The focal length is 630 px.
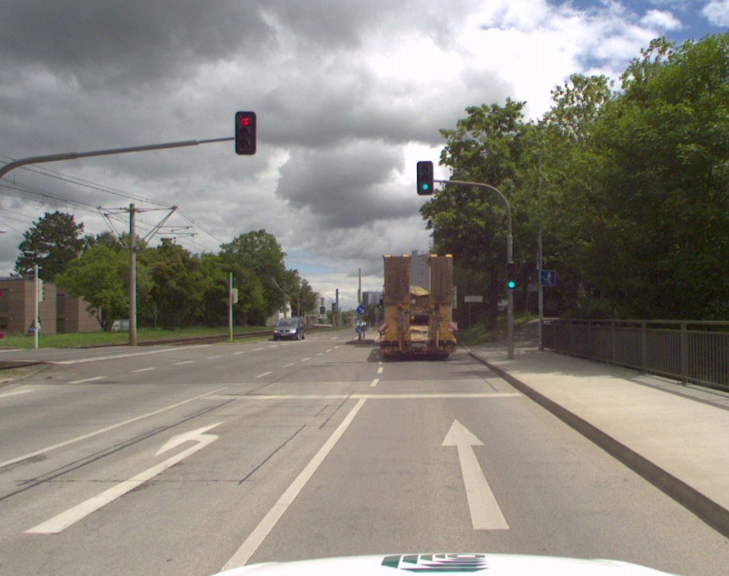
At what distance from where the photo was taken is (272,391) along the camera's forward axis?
531 inches

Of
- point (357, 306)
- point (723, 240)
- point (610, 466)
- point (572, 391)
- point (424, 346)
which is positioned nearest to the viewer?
point (610, 466)

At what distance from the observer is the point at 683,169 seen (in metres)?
15.1

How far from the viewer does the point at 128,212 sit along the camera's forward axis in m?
34.8

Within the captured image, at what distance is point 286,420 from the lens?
9.79m

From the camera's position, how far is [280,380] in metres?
15.6

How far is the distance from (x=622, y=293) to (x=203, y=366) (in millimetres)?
13498

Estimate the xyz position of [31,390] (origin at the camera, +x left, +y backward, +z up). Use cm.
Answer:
(711, -1444, -223)

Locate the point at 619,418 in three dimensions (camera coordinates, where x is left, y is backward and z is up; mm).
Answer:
(-3306, -7802, -1665)

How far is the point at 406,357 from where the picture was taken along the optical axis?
23004 mm

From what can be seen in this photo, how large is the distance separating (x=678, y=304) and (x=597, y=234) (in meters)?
3.03

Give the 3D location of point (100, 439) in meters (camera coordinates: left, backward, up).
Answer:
(3.39, -8.60, -1.98)

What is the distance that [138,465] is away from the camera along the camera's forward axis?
700 centimetres

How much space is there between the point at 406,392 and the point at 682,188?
8.99 meters

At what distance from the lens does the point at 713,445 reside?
6126mm

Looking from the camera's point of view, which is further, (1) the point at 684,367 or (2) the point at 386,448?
(1) the point at 684,367

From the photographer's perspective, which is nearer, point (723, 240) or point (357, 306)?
point (723, 240)

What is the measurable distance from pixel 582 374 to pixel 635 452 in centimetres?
794

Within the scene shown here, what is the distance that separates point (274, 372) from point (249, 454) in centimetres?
1077

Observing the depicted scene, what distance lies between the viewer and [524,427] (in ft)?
27.3

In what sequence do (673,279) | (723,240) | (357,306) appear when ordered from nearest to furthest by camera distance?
(723,240) < (673,279) < (357,306)

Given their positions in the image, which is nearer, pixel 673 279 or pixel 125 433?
pixel 125 433

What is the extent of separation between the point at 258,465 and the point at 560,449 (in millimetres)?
3343
